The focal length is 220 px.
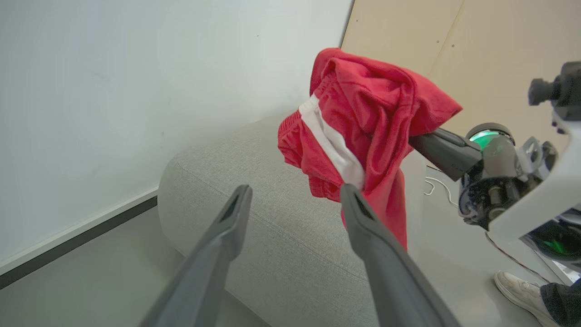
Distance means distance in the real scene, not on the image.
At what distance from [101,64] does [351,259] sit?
0.653 meters

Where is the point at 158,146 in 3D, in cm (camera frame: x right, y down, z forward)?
(-41.5, -8.7, 68.6)

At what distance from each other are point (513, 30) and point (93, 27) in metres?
1.738

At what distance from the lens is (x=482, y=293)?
76.1 centimetres

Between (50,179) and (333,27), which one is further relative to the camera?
(333,27)

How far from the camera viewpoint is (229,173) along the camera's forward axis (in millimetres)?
451

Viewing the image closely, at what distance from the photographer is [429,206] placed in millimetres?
1152

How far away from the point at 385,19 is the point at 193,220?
61.76 inches

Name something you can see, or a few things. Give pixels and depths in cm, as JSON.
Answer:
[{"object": "seat", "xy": [282, 236], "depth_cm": 37.9}, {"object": "pale wooden panel", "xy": [453, 45], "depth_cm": 121.5}]

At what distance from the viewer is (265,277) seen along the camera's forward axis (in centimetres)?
39.2

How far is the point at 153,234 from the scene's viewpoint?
0.681m

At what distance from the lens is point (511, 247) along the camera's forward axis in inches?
38.38

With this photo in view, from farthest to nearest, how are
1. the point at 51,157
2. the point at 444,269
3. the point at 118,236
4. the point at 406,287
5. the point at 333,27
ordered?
the point at 333,27
the point at 444,269
the point at 118,236
the point at 51,157
the point at 406,287

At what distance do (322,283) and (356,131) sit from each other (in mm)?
276

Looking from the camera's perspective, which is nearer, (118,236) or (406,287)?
(406,287)

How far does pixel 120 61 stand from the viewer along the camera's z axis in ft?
1.645

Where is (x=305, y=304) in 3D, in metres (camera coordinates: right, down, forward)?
(0.025, 0.221, 0.368)

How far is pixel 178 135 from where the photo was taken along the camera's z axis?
0.736 meters
